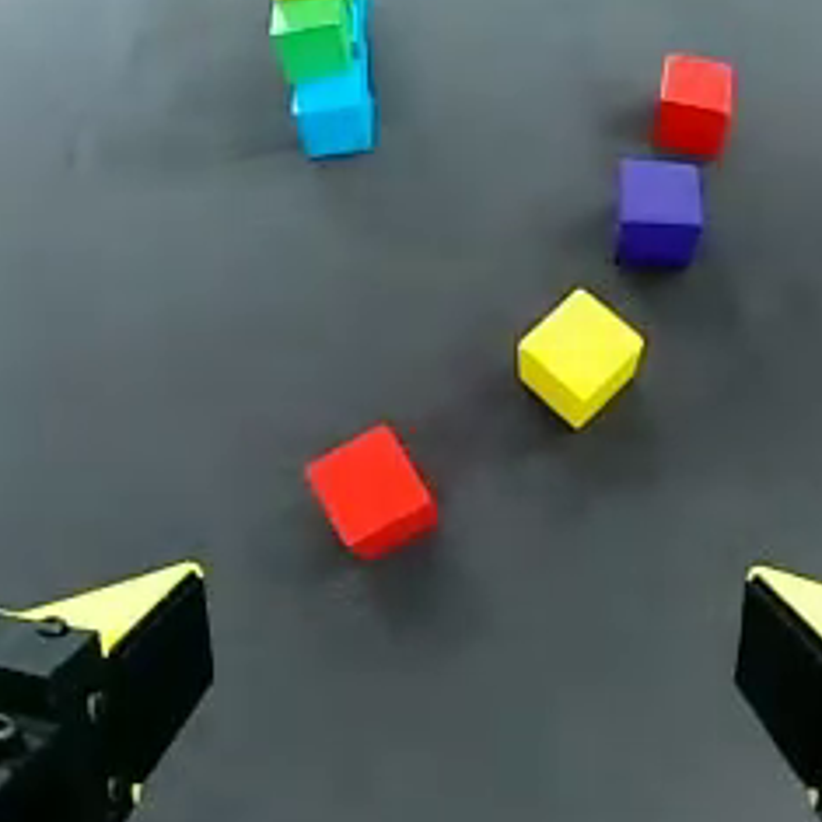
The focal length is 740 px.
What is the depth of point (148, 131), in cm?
34.6
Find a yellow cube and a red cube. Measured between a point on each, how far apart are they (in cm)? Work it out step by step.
Yellow cube: pixel (571, 362), depth ≈ 23.9 cm
Red cube: pixel (379, 505), depth ≈ 22.0 cm
Offset across the image ≈ 7.5 cm
Depth offset = 23.9 - 22.0 = 1.9 cm
Distance = √(offset across the image² + depth offset²) = √(7.5² + 1.9²) = 7.7 cm
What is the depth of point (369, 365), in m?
0.276
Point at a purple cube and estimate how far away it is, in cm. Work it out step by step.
Position in the image: (659, 190)
Edges: (659, 162), (659, 267)
Apparent span = 267 - 162 = 105 px
True span ≈ 4.0 cm
Distance from the camera = focal length · true span / apparent span = 740 · 4.0 / 105 = 28.2 cm
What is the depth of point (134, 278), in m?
0.303
